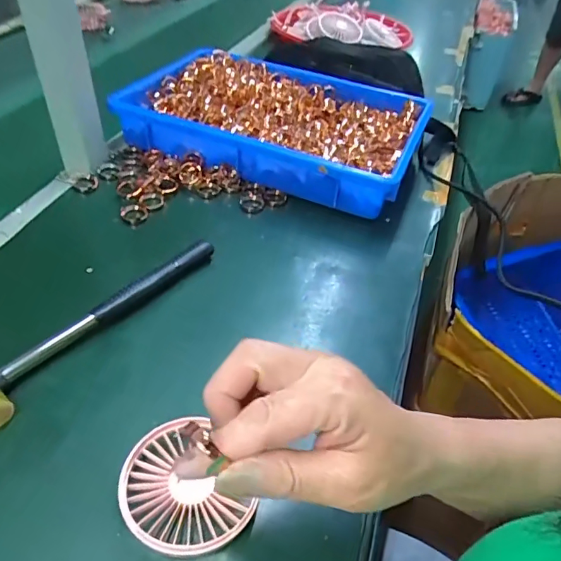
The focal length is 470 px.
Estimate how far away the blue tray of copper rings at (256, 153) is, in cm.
62.9
